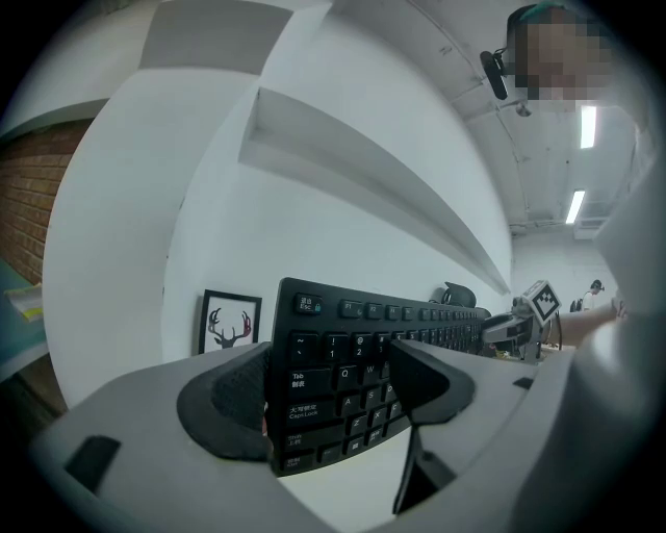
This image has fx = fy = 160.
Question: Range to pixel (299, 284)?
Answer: 10 centimeters

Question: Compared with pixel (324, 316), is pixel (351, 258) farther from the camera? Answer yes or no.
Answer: Yes

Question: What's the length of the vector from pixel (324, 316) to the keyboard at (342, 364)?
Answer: 4 centimeters

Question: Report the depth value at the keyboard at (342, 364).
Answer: 10 centimeters

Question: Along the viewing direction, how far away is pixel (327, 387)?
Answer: 9 centimeters

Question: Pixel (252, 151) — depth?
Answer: 39 centimeters

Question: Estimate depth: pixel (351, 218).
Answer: 56 centimeters

